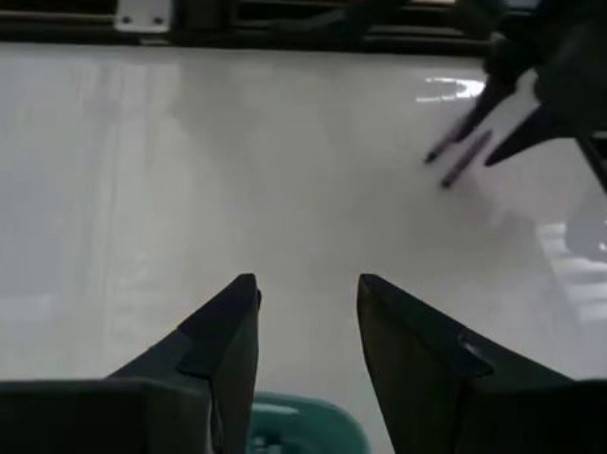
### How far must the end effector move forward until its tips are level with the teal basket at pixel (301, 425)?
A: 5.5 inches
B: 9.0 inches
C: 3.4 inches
C

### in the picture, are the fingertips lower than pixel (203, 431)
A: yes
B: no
B

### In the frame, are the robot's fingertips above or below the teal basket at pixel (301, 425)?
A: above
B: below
A

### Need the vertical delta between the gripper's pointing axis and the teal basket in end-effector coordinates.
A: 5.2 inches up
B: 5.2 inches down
B

